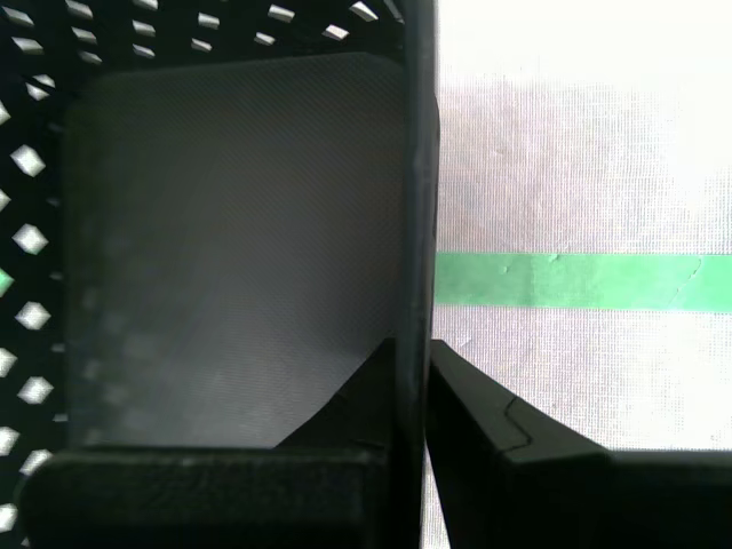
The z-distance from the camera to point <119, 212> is 17.4 cm.
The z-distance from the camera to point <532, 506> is 4.8 cm.
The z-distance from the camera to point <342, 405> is 6.9 cm.
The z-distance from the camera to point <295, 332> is 16.1 cm.
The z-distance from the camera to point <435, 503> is 16.2 cm.
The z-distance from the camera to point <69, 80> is 17.2 cm.
